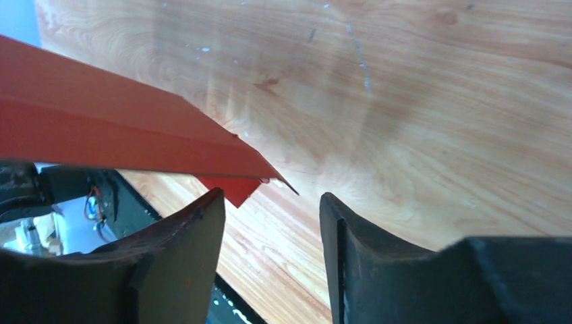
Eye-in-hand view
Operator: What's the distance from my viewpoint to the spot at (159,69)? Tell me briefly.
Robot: Relative to the camera, the spot at (159,69) sits at a depth of 0.290 metres.
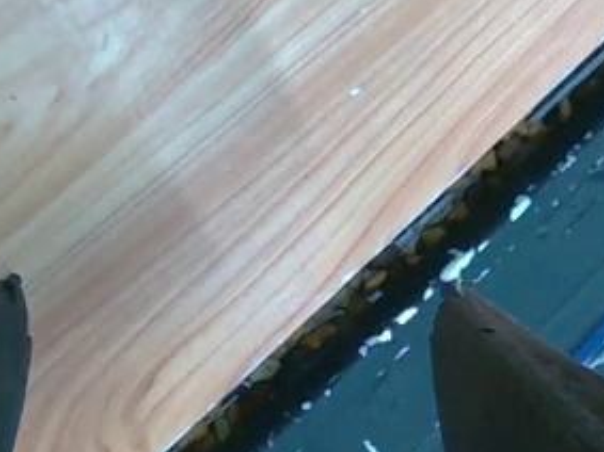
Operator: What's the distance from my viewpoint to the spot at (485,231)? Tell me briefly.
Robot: Relative to the camera, the spot at (485,231) sits at a depth of 0.238 metres.
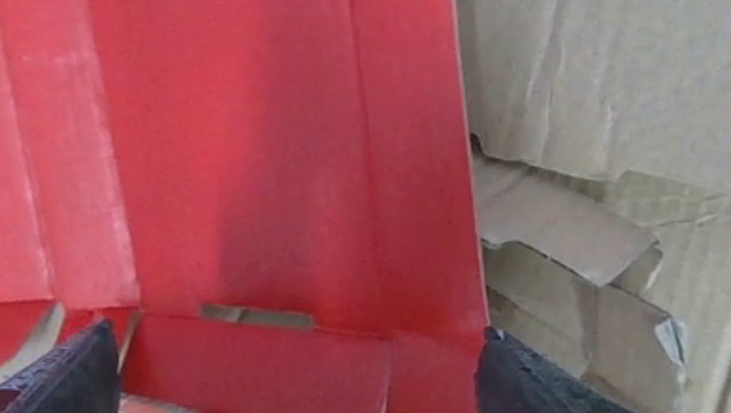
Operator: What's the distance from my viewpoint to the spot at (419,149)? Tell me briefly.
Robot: Relative to the camera, the spot at (419,149) sits at a depth of 0.159 metres.
